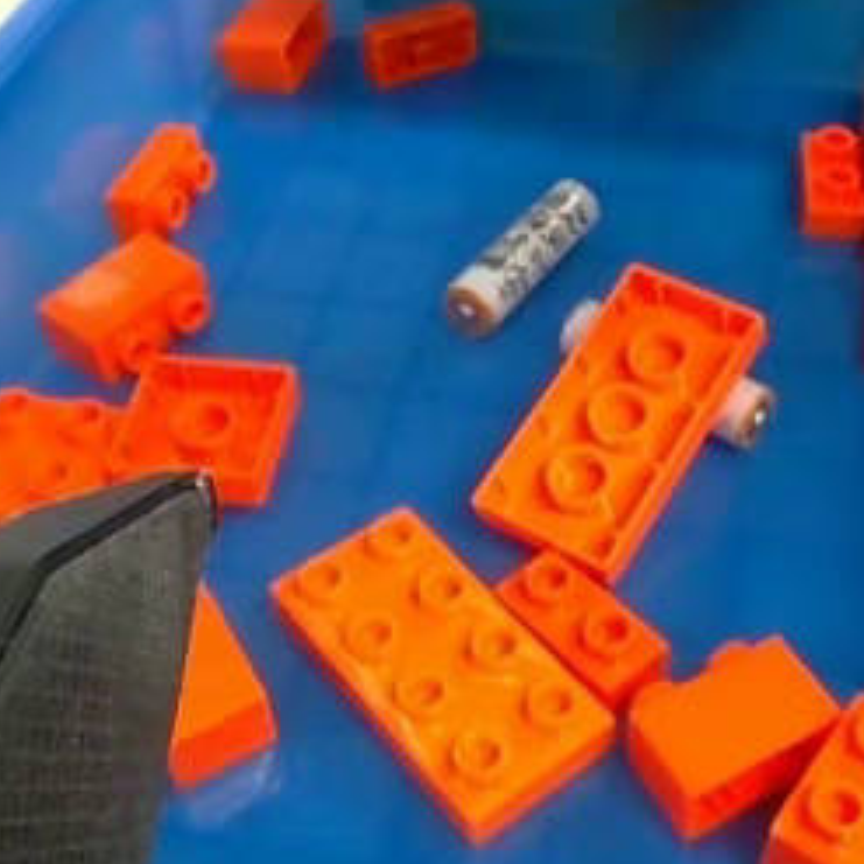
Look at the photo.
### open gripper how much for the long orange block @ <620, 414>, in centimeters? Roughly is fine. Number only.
3

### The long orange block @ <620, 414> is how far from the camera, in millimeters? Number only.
269

